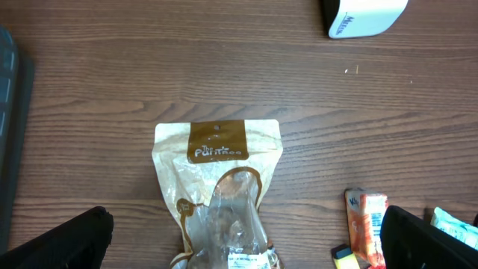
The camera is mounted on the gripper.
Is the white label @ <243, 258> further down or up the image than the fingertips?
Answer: down
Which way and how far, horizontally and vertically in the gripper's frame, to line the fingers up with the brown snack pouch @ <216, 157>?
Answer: 2.5 centimetres left; 7.1 centimetres down
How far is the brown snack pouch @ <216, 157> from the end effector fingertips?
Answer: 18.1 centimetres
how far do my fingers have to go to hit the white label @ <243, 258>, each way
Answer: 0.4 centimetres right; 16.4 centimetres down; 10.6 centimetres forward
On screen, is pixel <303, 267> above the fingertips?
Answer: no
